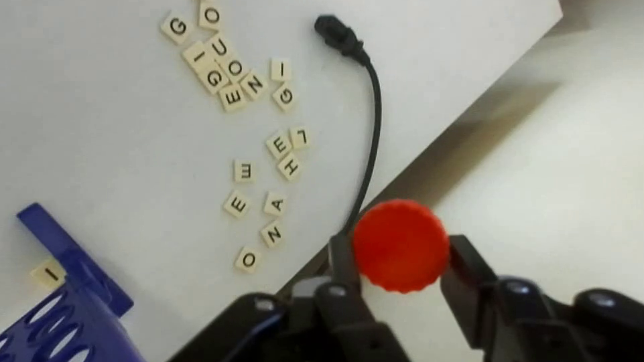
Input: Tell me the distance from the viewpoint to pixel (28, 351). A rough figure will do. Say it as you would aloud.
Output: twenty-four centimetres
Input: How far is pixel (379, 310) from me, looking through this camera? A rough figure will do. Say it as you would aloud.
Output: forty-six centimetres
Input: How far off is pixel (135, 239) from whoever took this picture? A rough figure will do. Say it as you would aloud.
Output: thirty-six centimetres
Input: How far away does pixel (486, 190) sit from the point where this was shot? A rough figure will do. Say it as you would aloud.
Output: fifty-five centimetres
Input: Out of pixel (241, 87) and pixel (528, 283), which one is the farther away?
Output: pixel (241, 87)
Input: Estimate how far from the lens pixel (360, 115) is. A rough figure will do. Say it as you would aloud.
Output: forty-seven centimetres
